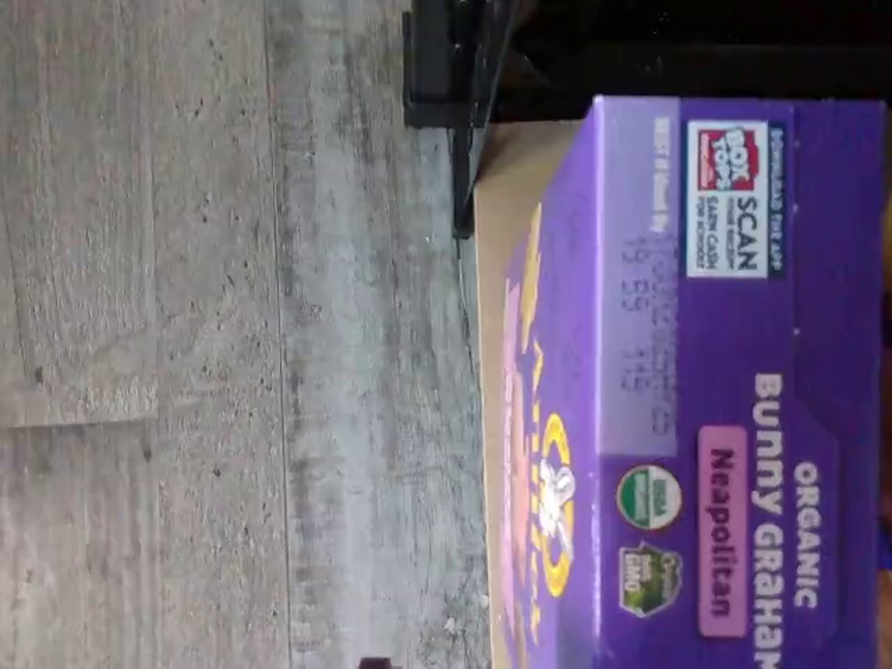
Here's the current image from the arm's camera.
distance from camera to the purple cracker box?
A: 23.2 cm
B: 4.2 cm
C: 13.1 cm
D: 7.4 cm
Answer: C
